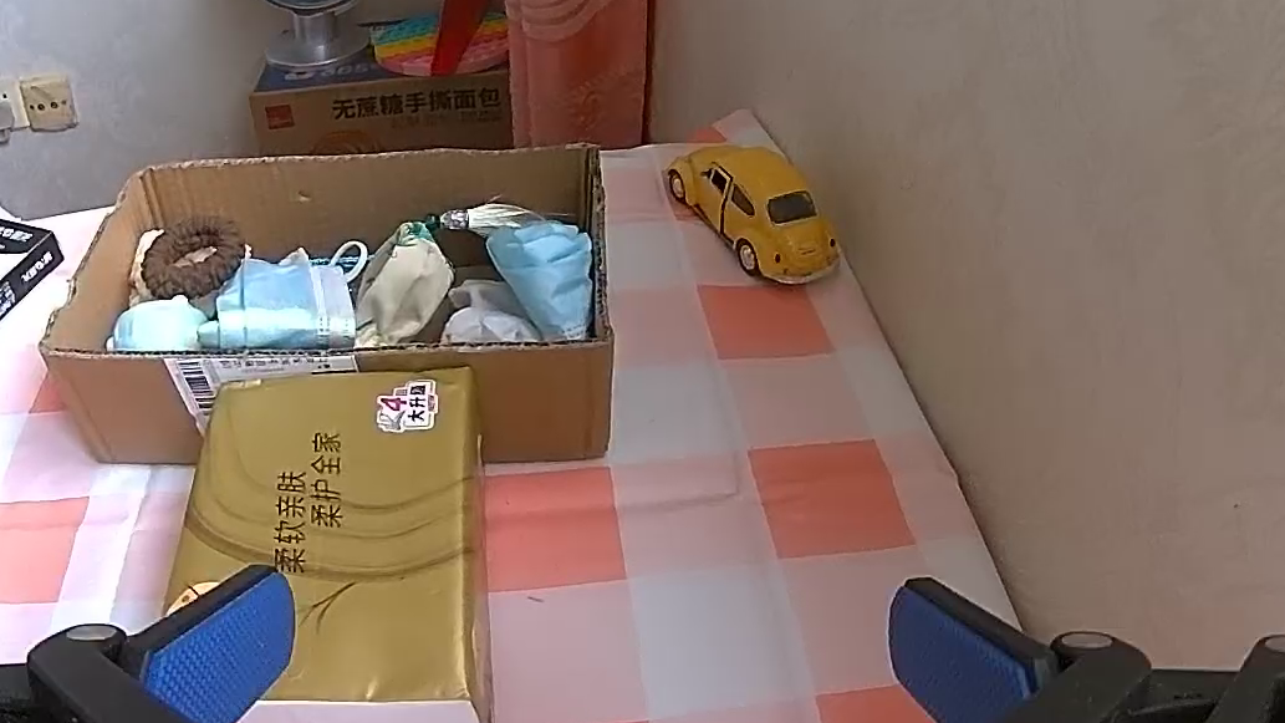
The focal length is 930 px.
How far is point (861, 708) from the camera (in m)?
0.282
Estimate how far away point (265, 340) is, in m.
0.321
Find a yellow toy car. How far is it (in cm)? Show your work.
Pixel: (756, 210)
Edges: (725, 245), (799, 171)
Span in the image = sqrt((799 - 725)**2 + (245 - 171)**2) = 105 px
Real span ~ 5.4 cm
Depth = focal length * real span / span in the image = 930 * 5.4 / 105 = 47.8 cm
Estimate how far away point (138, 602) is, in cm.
31.3
